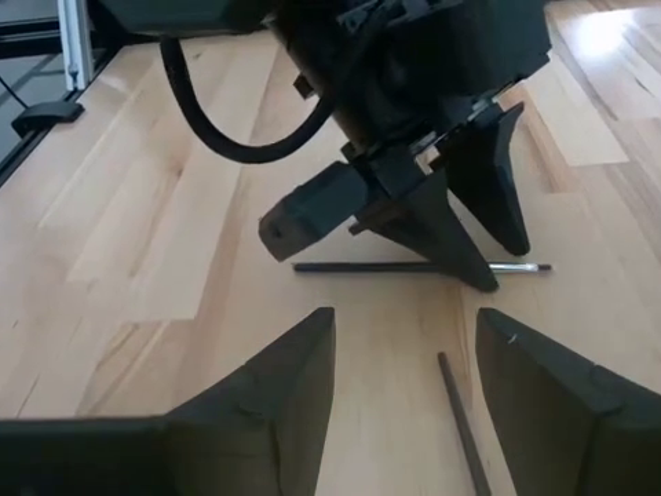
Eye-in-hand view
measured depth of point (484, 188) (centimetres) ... 22.9
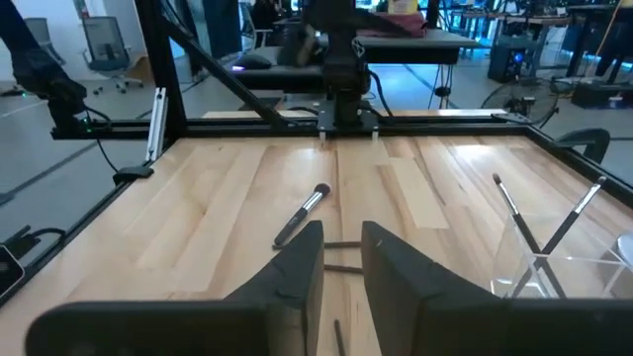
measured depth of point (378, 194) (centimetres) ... 47.0
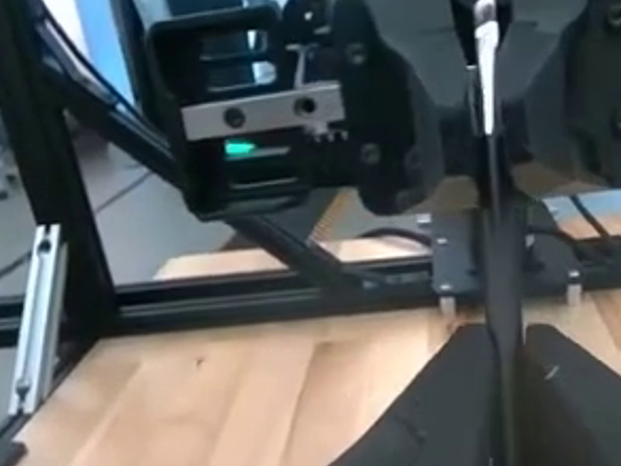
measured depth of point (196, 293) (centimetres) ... 66.0
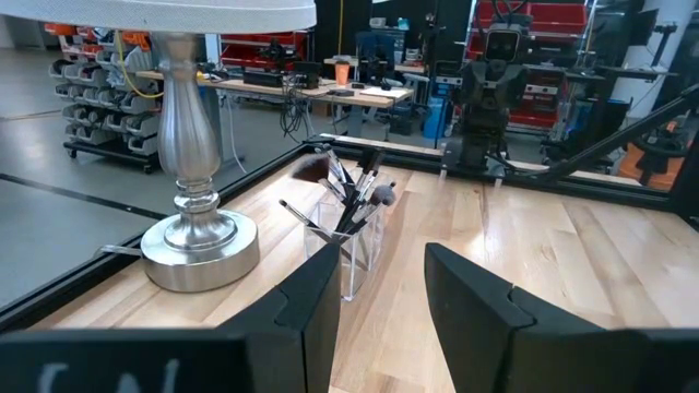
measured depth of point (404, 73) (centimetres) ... 347.5
